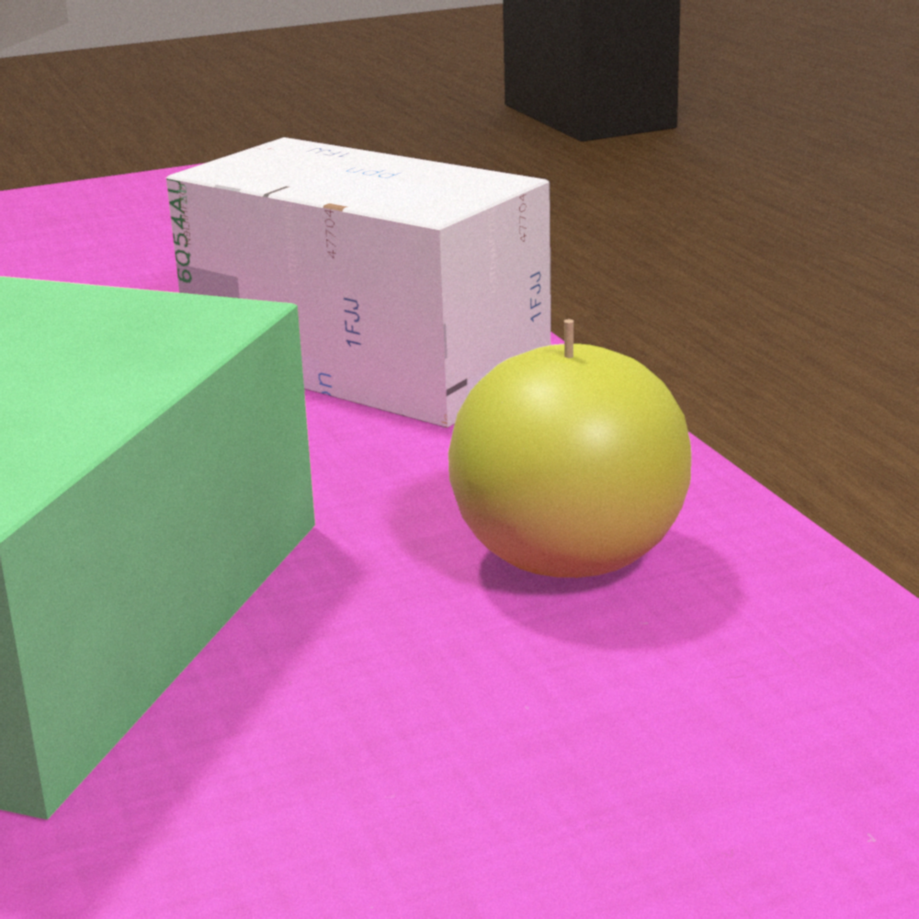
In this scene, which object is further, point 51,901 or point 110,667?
point 110,667

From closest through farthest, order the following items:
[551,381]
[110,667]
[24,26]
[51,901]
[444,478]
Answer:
[51,901] < [110,667] < [551,381] < [444,478] < [24,26]

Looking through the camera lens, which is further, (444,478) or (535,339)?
(535,339)

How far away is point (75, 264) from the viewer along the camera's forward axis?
28.26 inches

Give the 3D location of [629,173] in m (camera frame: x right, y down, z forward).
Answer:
(0.358, -0.602, 3.361)

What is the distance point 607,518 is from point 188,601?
0.362ft

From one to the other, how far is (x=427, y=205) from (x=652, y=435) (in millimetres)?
152

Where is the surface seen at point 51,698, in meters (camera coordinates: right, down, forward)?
(-0.090, 0.053, 0.353)

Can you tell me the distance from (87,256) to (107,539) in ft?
1.267

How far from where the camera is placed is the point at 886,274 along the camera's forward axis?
2735 millimetres

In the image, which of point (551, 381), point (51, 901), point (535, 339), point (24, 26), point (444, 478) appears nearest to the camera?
point (51, 901)

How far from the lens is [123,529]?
14.72 inches

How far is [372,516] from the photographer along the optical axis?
1.597 feet

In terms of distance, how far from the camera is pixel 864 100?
387.3cm

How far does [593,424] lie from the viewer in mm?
414

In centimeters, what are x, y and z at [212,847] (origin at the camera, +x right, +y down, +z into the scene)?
(-5.4, 8.4, 34.8)

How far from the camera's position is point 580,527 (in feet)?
1.366

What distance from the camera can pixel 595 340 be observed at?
2.502m

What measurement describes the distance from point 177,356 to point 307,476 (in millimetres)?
69

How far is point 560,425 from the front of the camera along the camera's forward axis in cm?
41.4

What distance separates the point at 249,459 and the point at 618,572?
10.8 centimetres

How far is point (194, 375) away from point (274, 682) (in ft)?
0.264

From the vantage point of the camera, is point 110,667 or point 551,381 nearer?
point 110,667
